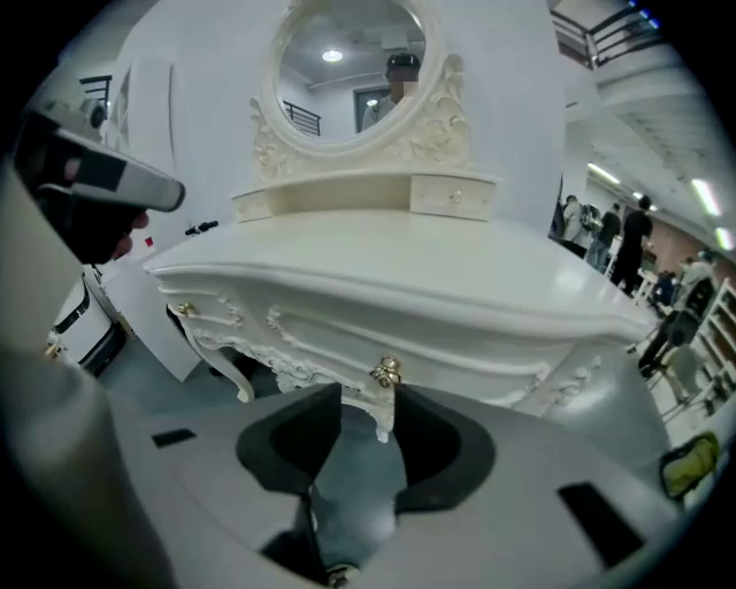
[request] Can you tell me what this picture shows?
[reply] A gripper is held in front of an ornate white dressing table with an oval mirror, with several people in the background on the right.
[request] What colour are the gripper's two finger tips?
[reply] Black
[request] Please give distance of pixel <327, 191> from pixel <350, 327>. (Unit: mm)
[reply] ~440 mm
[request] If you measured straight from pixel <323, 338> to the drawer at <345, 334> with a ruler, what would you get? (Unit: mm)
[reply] ~38 mm
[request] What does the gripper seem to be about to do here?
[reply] Pull open a drawer
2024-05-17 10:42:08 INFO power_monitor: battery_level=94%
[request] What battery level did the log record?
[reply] The log recorded a battery level of 94%.
